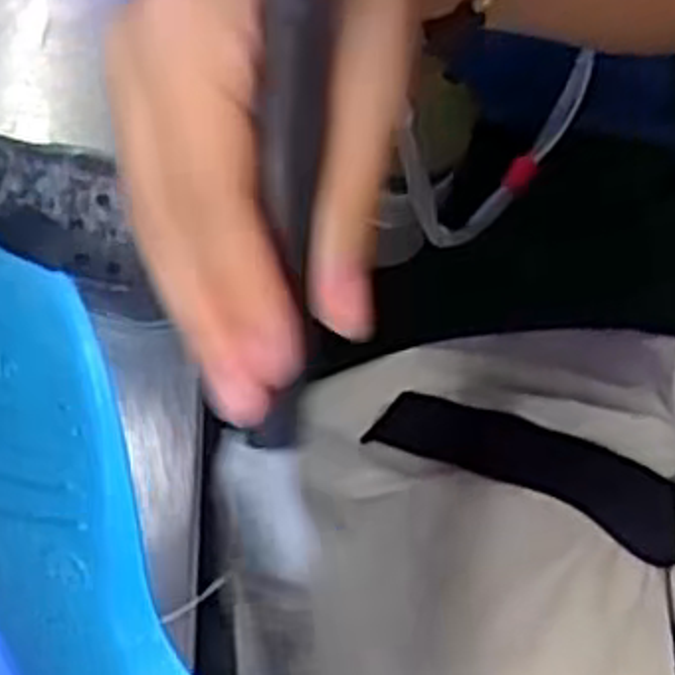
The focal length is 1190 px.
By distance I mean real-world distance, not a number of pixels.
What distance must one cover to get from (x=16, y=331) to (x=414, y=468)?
20.0 centimetres

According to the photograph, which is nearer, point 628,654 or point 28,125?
point 628,654

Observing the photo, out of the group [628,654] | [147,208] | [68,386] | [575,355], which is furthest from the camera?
[575,355]

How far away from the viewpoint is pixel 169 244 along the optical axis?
0.806 ft

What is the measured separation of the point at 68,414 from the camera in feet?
1.11

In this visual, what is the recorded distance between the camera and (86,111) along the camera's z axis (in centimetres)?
60.2

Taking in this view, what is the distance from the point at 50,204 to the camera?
563mm

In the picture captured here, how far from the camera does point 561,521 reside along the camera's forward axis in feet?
1.39

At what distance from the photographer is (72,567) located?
0.996 ft

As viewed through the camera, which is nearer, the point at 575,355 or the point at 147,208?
the point at 147,208

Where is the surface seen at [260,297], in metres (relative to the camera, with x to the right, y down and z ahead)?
(-0.016, -0.008, 0.246)

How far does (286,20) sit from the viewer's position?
0.24 metres

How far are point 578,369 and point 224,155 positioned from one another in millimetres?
298

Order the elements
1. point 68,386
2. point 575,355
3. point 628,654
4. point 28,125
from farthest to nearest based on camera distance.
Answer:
point 28,125 > point 575,355 > point 628,654 > point 68,386

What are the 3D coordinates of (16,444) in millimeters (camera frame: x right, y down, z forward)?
(-88, 29, 317)

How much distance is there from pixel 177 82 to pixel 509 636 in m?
0.26

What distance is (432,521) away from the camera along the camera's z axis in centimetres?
45.8

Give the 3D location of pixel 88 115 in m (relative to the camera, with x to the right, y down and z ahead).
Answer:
(-0.125, -0.110, 0.601)

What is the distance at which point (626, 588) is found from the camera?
40.1 cm

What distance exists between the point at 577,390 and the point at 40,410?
0.767 ft

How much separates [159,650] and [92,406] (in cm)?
8.6

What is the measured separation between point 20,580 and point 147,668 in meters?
0.04

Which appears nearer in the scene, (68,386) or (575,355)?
(68,386)
